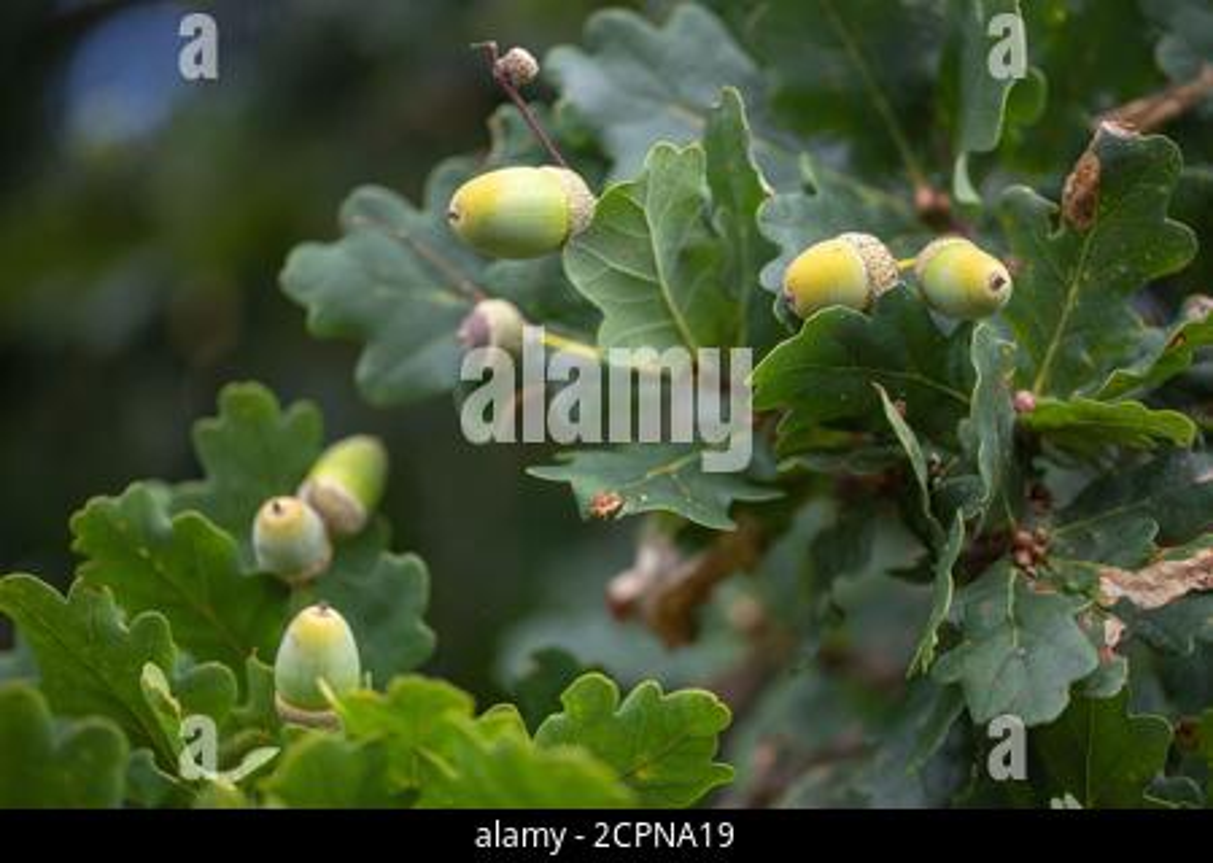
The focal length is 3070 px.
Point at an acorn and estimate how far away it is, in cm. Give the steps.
Location: (521, 211)
Edge pixels: (448, 219), (594, 200)
Size in the image = √((594 - 448)² + (219 - 200)²) = 147 px
Actual size ≈ 2.7 cm
Distance from the camera = focal length × actual size / size in the image = 3070 × 2.7 / 147 = 56.4 cm
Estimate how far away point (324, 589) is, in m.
0.644
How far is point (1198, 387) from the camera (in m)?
0.593
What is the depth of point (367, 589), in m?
0.636
